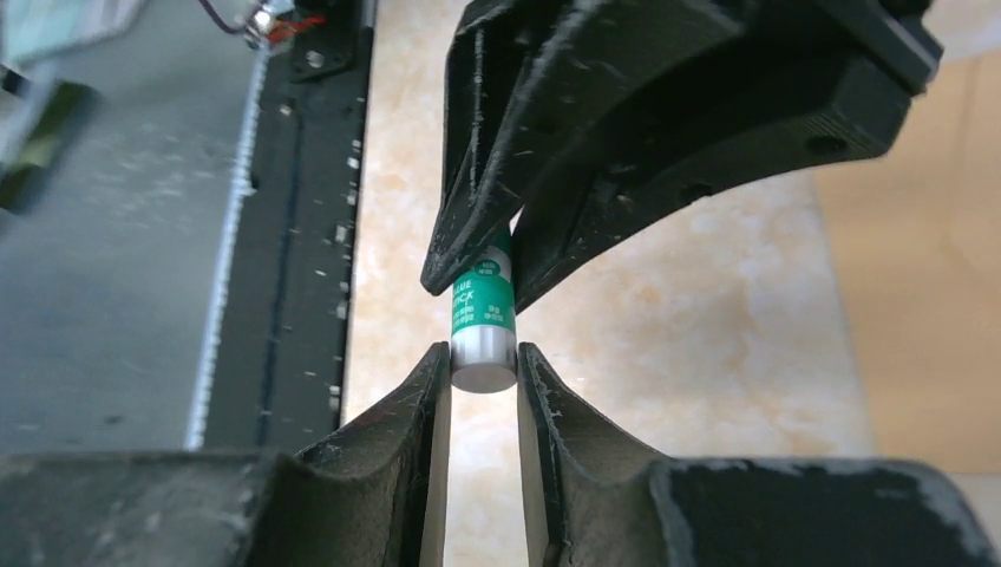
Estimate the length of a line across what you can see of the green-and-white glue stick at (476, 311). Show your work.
Actual size ≈ 1.8 cm
Endpoints: (452, 311), (514, 311)
Apparent size = 514 - 452 = 62 px
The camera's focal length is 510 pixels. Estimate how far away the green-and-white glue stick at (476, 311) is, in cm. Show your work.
Depth = focal length * actual size / apparent size = 510 * 1.8 / 62 = 14.8 cm
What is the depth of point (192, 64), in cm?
53.8
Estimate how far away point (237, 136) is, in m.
0.473
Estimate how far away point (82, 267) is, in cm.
49.0
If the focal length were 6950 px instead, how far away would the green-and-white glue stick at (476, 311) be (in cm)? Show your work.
Depth = focal length * actual size / apparent size = 6950 * 1.8 / 62 = 201.8 cm
